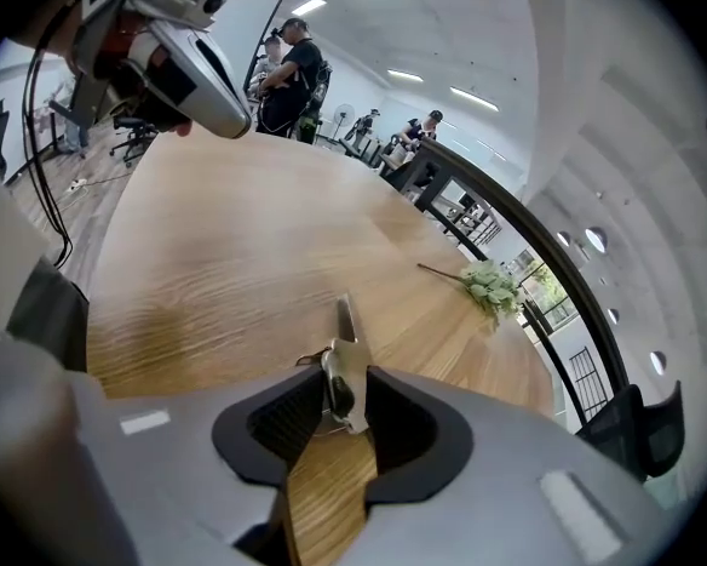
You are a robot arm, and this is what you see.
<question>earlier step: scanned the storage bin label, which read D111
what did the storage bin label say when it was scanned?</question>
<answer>the storage bin label read D111.</answer>
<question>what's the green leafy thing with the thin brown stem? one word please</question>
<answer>plant</answer>
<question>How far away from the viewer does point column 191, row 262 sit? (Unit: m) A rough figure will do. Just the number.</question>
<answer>0.14</answer>
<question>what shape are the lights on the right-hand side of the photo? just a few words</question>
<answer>round or oval</answer>
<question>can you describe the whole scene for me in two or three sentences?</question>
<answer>a grey gripper with black jaws is holding a shiny metal object over a wooden table, with a leafy sprig lying further along. another device is held up at the top left, and a few people are standing around in the background. the room is bright, with white walls and ceiling lights.</answer>
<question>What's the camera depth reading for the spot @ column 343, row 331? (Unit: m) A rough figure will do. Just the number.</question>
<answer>0.17</answer>
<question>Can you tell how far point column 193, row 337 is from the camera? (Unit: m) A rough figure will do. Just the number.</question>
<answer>0.11</answer>
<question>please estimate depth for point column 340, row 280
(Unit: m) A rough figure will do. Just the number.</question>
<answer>0.22</answer>
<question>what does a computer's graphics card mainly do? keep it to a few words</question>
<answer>renders images for the display</answer>
